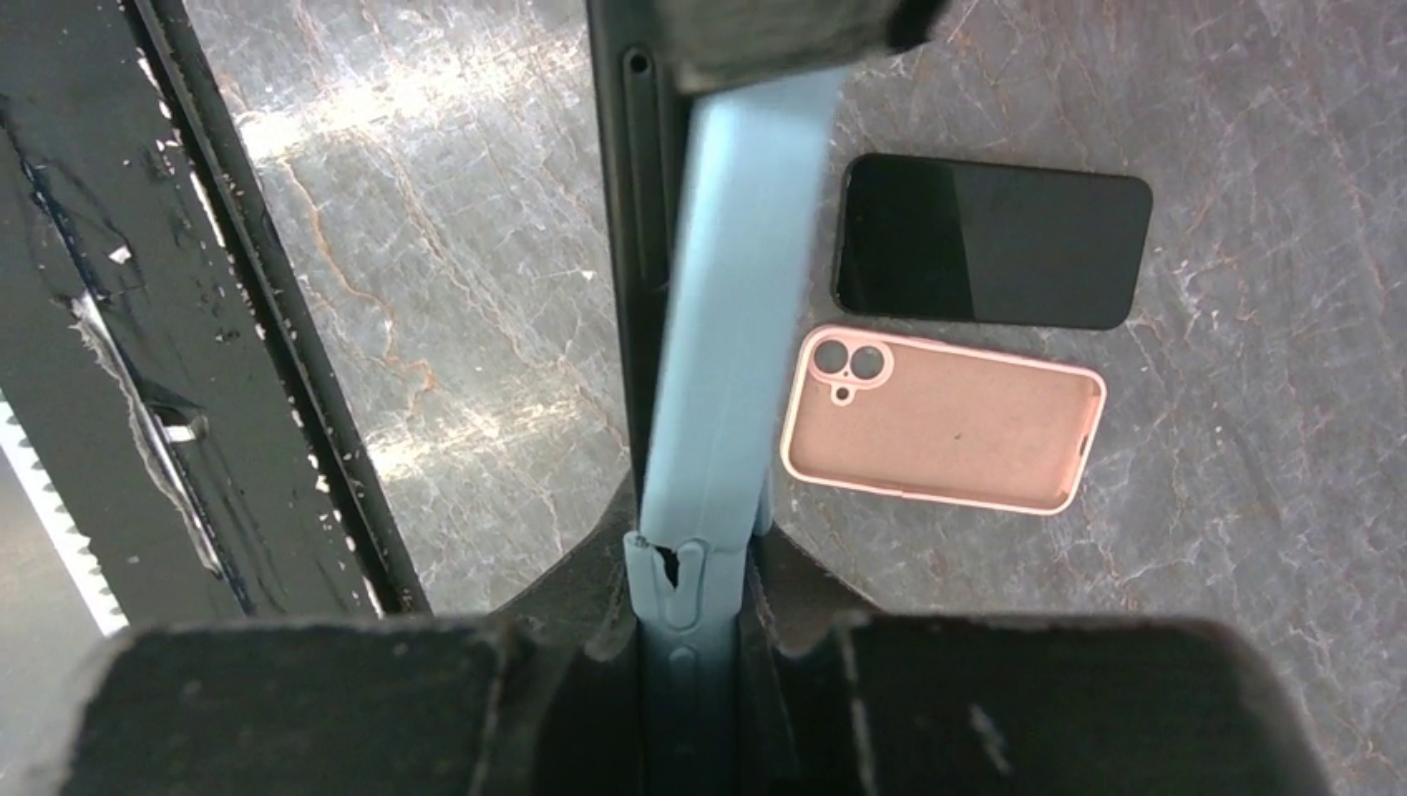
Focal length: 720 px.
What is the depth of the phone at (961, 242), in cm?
34.7
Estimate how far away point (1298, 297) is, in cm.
35.2
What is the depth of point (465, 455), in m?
0.338
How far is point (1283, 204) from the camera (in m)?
0.341
